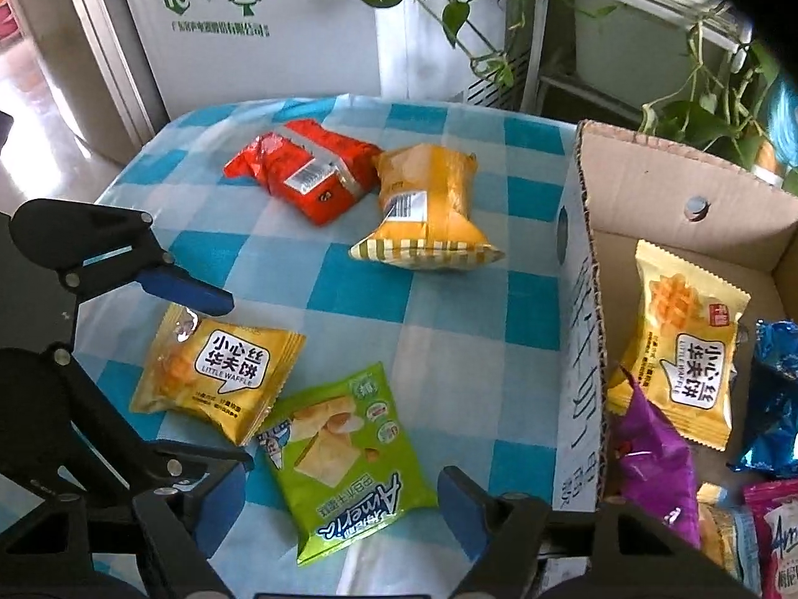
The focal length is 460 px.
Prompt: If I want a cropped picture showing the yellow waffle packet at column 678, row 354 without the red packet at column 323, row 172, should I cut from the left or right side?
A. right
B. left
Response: B.

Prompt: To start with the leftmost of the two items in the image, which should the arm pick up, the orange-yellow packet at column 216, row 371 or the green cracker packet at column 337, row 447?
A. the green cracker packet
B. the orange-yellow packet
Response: B.

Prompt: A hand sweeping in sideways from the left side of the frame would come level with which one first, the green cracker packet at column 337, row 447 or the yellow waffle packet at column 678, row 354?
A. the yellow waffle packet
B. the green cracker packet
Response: B.

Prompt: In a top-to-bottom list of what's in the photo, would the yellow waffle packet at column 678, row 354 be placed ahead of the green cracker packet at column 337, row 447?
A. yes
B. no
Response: A.

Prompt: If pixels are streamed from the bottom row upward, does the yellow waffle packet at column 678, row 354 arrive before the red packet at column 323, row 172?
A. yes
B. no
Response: A.

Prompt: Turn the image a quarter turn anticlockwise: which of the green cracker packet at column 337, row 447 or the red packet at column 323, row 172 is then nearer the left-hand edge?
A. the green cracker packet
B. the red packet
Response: B.

